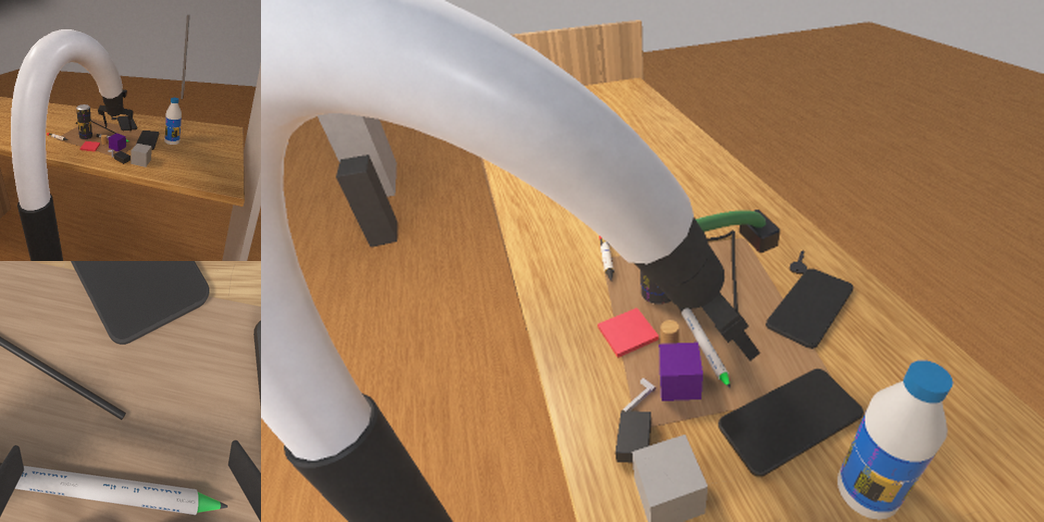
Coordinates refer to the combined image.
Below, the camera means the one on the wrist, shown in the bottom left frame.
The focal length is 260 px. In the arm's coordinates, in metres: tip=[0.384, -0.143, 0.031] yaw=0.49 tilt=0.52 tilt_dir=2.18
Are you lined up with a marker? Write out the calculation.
Marker: pixel (109, 489)
Spot straight below the gripper: (130, 446)
Error right in the picture ≈ -0.012 m
Error up in the picture ≈ -0.022 m
Picture right, in the arm's axes = (cos(yaw), sin(yaw)) = (cos(0.49), sin(0.49)) = (0.882, 0.471)
Picture up, in the arm's axes = (-sin(yaw), cos(yaw)) = (-0.471, 0.882)
Move = error right × picture right + error up × picture up = -0.012 × (0.882, 0.471) + (-0.022) × (-0.471, 0.882) = (0.000, -0.025) m
Goal = tip + move = (0.384, -0.143) + (0.000, -0.025) = (0.384, -0.168) m
Length of the move = √(0.000² + (-0.025)²) = 0.025 m
Lined up (within 0.02 m)? 0.025 ≥ 0.02, so no
